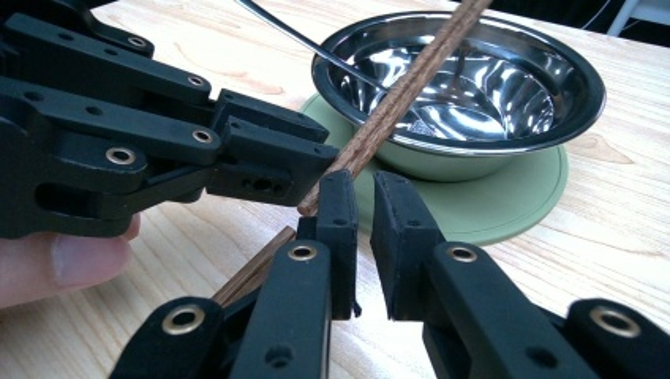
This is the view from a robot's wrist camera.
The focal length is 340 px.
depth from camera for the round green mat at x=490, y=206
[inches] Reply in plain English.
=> The distance from the camera to the round green mat at x=490, y=206 is 6.6 inches.
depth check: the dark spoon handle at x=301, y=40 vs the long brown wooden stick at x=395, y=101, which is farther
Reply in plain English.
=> Ranking the dark spoon handle at x=301, y=40 and the long brown wooden stick at x=395, y=101 by depth, the farther comes out as the dark spoon handle.
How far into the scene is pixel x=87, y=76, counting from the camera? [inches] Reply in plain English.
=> Relative to the camera, pixel x=87, y=76 sits at a depth of 3.5 inches.
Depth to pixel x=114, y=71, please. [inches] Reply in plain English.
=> In this image, the depth of pixel x=114, y=71 is roughly 3.5 inches.
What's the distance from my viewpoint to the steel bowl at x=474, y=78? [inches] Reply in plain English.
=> In camera coordinates, the steel bowl at x=474, y=78 has a depth of 8.2 inches.
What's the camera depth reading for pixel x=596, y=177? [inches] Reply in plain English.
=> The depth of pixel x=596, y=177 is 7.3 inches.
